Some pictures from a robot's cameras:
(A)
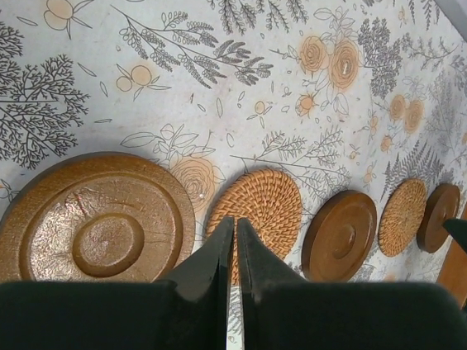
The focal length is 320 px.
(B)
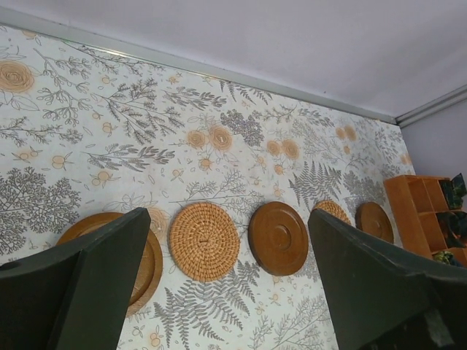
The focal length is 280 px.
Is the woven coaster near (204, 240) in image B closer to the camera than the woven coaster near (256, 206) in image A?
nope
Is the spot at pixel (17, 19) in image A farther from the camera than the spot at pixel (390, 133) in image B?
nope
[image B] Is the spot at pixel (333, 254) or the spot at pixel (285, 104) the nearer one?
the spot at pixel (333, 254)
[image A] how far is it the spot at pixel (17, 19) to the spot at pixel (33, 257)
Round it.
11 centimetres
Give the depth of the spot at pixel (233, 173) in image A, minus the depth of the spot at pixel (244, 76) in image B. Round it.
-27 centimetres
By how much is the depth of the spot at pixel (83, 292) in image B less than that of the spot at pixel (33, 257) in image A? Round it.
8 centimetres
